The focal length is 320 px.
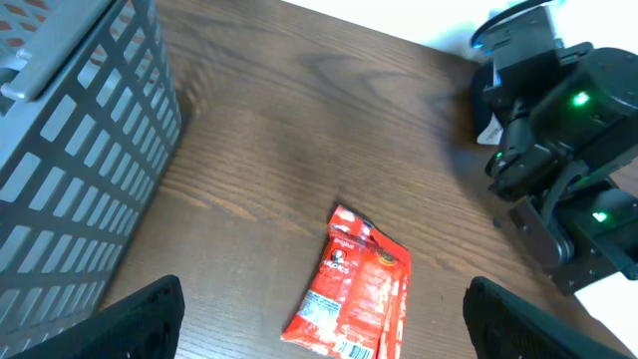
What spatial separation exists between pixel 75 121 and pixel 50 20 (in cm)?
5.2

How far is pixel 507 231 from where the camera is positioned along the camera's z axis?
463 millimetres

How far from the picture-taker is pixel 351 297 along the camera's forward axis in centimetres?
36.8

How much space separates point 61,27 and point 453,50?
0.534 metres

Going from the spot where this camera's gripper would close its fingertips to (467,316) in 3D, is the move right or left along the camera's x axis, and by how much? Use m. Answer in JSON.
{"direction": "right", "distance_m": 0.044}

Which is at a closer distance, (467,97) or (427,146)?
(427,146)

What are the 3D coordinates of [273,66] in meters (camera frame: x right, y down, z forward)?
(-0.072, -0.170, 0.484)

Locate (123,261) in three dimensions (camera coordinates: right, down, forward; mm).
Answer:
(-231, 96, 374)

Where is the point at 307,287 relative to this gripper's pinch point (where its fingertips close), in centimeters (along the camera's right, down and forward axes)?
(-1.6, 9.9, 30.3)

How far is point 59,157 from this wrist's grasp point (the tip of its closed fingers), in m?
0.178

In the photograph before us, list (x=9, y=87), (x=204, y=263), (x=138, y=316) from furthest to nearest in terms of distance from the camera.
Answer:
(x=204, y=263) → (x=9, y=87) → (x=138, y=316)

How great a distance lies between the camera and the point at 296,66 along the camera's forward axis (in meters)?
0.490

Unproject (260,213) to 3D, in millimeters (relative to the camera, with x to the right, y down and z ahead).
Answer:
(-78, 44, 415)

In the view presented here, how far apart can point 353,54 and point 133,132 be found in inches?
14.23

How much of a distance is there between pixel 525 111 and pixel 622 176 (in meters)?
0.384

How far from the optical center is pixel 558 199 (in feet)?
0.842

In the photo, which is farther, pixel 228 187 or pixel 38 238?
pixel 228 187

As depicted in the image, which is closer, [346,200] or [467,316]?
[467,316]

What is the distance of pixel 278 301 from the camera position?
0.388 m

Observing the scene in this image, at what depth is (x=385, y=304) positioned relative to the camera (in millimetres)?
376

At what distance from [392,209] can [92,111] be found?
1.160 ft

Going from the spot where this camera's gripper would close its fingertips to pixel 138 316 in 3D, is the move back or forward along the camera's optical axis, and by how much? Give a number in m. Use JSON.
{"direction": "back", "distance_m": 0.020}

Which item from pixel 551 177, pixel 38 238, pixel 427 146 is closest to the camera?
pixel 38 238

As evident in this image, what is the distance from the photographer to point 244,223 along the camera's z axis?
1.340 ft

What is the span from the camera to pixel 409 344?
39.7 cm

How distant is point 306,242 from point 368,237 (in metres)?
0.079

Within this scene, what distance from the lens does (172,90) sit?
0.325m
